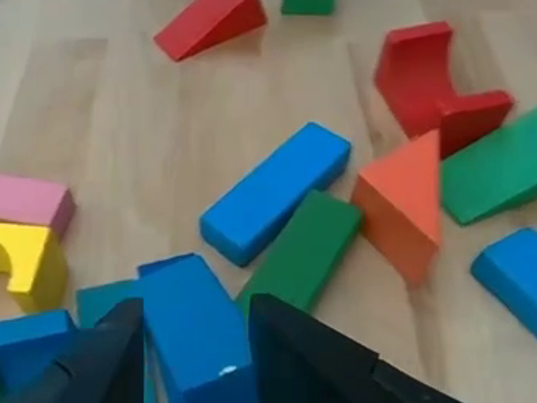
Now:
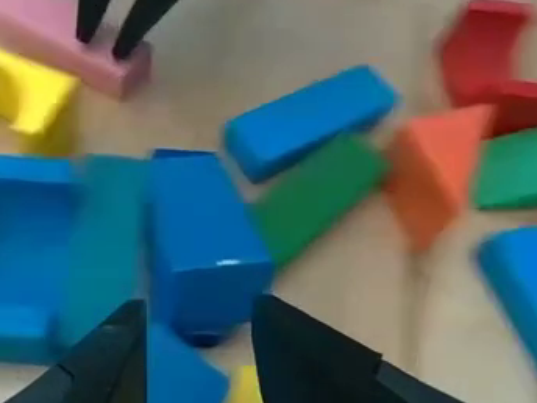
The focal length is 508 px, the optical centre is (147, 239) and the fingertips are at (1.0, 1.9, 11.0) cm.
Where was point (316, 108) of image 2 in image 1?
[278, 177]
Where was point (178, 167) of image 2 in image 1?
[165, 278]
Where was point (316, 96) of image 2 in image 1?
[274, 166]
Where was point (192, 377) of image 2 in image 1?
out of view
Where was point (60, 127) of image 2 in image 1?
[47, 273]
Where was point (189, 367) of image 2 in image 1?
out of view
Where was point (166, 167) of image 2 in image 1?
[153, 281]
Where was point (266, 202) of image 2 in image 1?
[257, 282]
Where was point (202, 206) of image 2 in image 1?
[194, 316]
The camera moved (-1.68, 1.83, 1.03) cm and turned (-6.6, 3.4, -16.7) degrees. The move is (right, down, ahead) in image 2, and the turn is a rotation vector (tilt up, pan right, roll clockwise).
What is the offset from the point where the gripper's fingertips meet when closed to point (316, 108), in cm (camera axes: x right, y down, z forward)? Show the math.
Same point in image 1: (278, 177)
Lens distortion: small
Corrected for the turn = (278, 177) rotated by (6.6, -3.4, 16.7) degrees = (269, 155)
Shift in x = 269 - 316 = -47 px
Pixels from centre = 269 - 147 = 122 px
Depth = (focal length * move right - pixels from centre * move ahead) / shift = (508 * (-1.68) - 122 * 1.03) / (-47) = (-853.44 - 125.66) / (-47) = -979.1 / (-47) = 20.8 cm
Right of the camera = (x - centre x) * depth / focal length = (316 - 147) * 20.8 / 508 = 6.9 cm
Down from the camera = (y - centre y) * depth / focal length = (108 - 239) * 20.8 / 508 = -5.4 cm
From the fingertips = (right, down, depth) - fingertips = (6.9, -5.4, 20.8) - (1.0, 1.9, 11.0) = (5.9, -7.3, 9.8) cm
Between the fingers? no
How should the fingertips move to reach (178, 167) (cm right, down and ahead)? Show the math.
Same point in image 1: (165, 278)
Lens distortion: small
Corrected for the turn = (165, 278) rotated by (6.6, -3.4, 16.7) degrees = (132, 219)
Shift in y = 219 - 167 = 52 px
Pixels from centre = 219 - 239 = -20 px
Depth = (focal length * move down - pixels from centre * move ahead) / shift = (508 * 1.83 - (-20) * 1.03) / 52 = (929.64 - (-20.6)) / 52 = 950.24 / 52 = 18.3 cm
Right of the camera = (x - centre x) * depth / focal length = (178 - 147) * 18.3 / 508 = 1.1 cm
Down from the camera = (y - centre y) * depth / focal length = (167 - 239) * 18.3 / 508 = -2.6 cm
From the fingertips = (right, down, depth) - fingertips = (1.1, -2.6, 18.3) - (1.0, 1.9, 11.0) = (0.1, -4.5, 7.3) cm
Between the fingers? no
